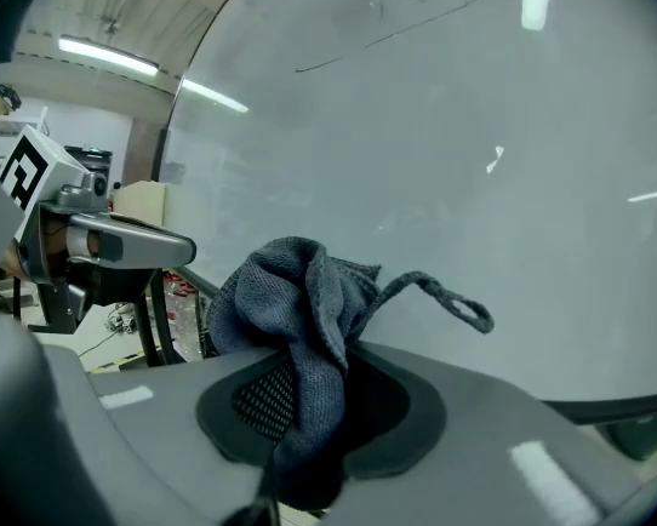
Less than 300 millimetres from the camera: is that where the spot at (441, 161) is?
yep
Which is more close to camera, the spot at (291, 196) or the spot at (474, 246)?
spot at (474, 246)
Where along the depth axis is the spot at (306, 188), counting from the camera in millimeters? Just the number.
205
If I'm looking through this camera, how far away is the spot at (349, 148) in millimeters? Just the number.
179
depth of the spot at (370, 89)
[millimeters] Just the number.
159
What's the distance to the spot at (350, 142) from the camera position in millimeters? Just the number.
178
